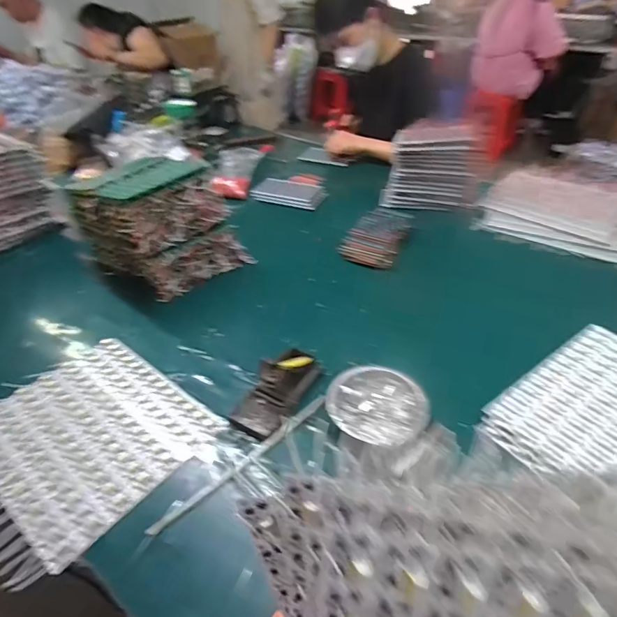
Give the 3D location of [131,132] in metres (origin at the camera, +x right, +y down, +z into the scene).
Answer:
(-0.481, -0.477, 1.155)

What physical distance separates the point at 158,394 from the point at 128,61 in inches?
68.74

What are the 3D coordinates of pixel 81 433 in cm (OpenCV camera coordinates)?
(-31.1, 17.0, 58.1)

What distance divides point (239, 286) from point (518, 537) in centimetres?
73.4

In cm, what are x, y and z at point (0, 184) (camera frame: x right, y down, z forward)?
(-65.9, -26.5, 90.9)

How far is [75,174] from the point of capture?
3.862 feet

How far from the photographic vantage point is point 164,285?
0.789 meters

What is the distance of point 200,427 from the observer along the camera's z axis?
0.583 m

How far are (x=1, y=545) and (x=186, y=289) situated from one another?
1.549ft

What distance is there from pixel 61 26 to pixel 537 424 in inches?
104.07

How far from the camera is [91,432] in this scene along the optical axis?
1.907 ft

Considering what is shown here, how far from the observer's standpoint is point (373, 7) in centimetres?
117.3

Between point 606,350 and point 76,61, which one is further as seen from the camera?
point 76,61

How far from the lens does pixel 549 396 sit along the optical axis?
23.25 inches

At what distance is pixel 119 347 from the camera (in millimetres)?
695

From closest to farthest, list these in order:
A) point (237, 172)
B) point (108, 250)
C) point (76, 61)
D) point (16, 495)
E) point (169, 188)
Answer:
point (16, 495), point (169, 188), point (108, 250), point (237, 172), point (76, 61)

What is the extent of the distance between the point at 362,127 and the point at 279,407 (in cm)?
123.5

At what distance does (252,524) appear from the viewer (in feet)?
0.818

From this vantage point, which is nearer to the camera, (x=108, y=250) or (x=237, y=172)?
(x=108, y=250)

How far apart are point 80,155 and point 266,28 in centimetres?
152.4

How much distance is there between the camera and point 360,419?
569 mm

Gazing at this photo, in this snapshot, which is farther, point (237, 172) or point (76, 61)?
point (76, 61)

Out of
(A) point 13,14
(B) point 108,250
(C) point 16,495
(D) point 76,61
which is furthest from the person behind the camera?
(D) point 76,61
